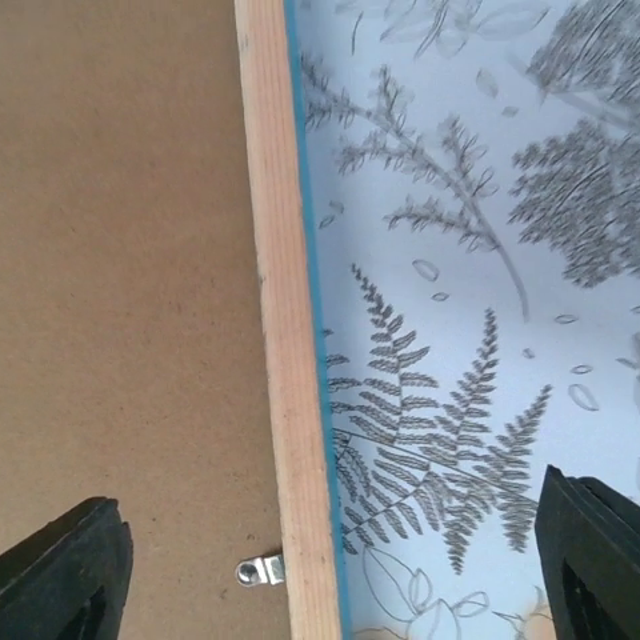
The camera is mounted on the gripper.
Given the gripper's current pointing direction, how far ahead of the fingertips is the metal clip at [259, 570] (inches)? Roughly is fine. 2 inches.
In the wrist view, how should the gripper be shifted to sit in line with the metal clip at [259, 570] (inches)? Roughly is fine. Left by 1 inch and down by 3 inches.
